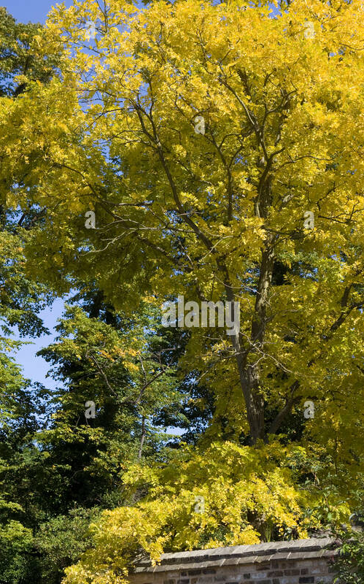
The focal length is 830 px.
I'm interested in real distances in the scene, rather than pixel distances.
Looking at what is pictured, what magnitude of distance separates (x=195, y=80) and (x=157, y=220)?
2.65 meters

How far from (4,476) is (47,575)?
4338mm

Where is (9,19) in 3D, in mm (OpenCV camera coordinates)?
(-6445, -10135, 31859)

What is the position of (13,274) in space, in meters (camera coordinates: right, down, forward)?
(-5.91, -0.59, 29.32)

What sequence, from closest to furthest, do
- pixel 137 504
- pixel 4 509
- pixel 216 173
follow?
1. pixel 137 504
2. pixel 216 173
3. pixel 4 509

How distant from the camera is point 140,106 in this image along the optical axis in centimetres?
1248

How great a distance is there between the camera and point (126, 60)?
11.9 meters

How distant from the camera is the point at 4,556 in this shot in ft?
90.2

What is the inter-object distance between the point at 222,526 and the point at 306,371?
2614 mm

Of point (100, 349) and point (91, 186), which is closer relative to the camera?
point (91, 186)

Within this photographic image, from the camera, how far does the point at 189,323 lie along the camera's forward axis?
45.3 ft

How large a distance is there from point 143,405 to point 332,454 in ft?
59.2

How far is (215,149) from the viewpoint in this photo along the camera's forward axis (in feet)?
42.9

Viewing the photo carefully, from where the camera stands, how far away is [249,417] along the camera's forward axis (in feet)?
41.9

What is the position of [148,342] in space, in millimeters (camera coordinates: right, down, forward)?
(-1299, 1944, 32074)

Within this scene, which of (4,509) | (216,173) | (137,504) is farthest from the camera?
(4,509)

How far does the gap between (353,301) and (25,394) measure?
20.4 m

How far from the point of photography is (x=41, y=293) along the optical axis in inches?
1187

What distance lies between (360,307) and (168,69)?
4.57 m

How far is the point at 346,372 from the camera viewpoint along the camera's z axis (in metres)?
12.1

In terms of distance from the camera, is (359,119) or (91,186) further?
(91,186)

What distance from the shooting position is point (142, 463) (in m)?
25.5

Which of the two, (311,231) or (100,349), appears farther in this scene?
(100,349)
